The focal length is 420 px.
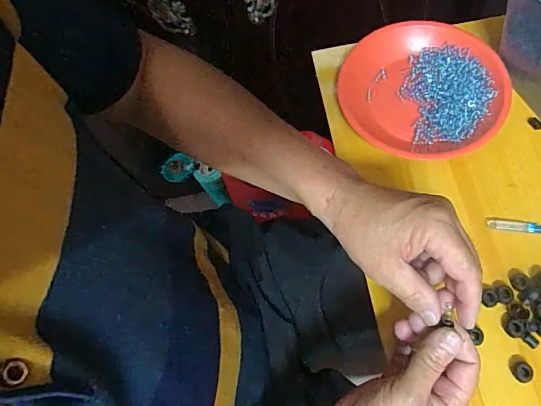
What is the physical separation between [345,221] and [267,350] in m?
0.223

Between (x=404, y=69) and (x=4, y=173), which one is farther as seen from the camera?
(x=404, y=69)

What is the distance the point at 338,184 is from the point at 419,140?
0.636 ft

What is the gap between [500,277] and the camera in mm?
393

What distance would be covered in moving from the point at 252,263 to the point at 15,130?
30.5 centimetres

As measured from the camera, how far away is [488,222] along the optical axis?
413 mm

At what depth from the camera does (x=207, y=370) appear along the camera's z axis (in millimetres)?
350

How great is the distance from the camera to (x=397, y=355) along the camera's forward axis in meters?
0.364

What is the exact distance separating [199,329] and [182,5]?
0.426 m

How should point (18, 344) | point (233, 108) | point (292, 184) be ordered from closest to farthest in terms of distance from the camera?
point (18, 344), point (292, 184), point (233, 108)

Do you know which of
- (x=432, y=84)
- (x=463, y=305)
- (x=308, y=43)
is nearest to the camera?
(x=463, y=305)

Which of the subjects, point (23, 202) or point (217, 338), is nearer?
point (23, 202)

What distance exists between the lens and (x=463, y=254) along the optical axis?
0.277 meters

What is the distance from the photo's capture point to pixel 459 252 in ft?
0.906

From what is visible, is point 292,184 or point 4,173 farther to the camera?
point 292,184

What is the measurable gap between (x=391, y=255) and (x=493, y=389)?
193 millimetres

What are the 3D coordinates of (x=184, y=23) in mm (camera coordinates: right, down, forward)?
(-109, -242, 598)

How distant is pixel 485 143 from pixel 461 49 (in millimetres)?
142

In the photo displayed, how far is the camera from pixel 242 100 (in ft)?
1.241

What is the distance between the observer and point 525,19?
0.399 m

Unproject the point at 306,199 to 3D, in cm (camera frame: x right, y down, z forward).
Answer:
(3.0, -0.3, 33.2)

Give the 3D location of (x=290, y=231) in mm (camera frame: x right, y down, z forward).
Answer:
(27, 34, 517)

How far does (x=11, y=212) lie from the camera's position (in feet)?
0.727
